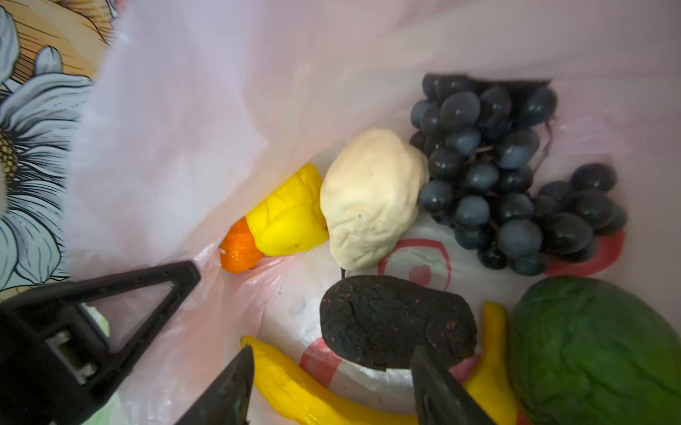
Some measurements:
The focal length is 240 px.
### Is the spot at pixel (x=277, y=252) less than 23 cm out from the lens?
Yes.

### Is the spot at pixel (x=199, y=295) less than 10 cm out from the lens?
No.

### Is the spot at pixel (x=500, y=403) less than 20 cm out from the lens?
Yes.

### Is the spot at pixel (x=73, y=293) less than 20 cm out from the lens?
Yes.

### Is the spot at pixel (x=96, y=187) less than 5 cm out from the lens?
No.

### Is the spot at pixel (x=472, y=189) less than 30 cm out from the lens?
Yes.

